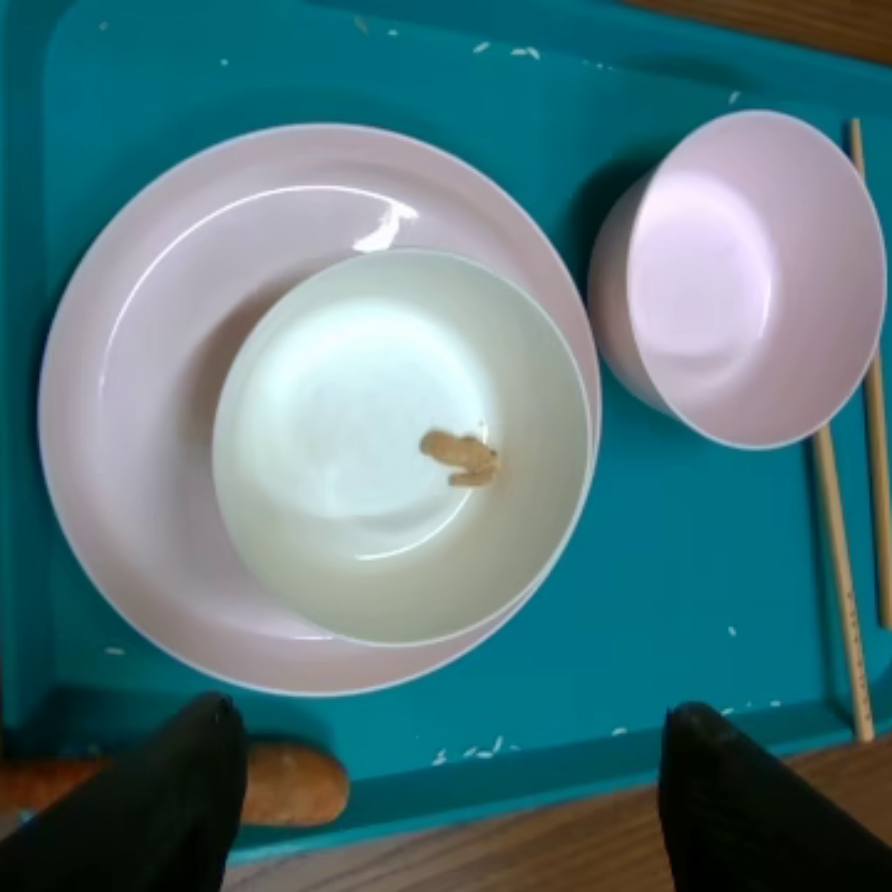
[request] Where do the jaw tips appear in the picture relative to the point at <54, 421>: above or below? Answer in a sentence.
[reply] In the picture, the jaw tips are below the point at <54, 421>.
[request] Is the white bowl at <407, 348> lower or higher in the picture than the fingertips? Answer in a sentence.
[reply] The white bowl at <407, 348> is higher in the picture.
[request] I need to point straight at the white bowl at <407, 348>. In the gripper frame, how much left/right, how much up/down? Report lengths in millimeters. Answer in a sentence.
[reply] To center the white bowl at <407, 348> on the tool axis, the gripper moves 16 mm left and 20 mm down.
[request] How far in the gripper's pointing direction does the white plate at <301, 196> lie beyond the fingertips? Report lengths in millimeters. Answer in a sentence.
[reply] Only counting the approach direction, the white plate at <301, 196> is forward of the fingertip plane by 193 mm.
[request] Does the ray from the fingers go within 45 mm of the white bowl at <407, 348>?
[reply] Yes.
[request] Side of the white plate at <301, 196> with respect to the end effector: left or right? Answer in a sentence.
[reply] To center on the white plate at <301, 196>, the arm must translate left.
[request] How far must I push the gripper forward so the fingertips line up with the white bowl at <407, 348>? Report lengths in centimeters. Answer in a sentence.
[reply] Depth-wise, along the approach, the white bowl at <407, 348> lies in front of the fingers by 19.7 cm.
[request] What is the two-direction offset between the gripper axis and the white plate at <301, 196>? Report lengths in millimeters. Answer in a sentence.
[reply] In the tool frame, pointing the fingers straight at the white plate at <301, 196> calls for a shift of 49 mm left and 32 mm up.
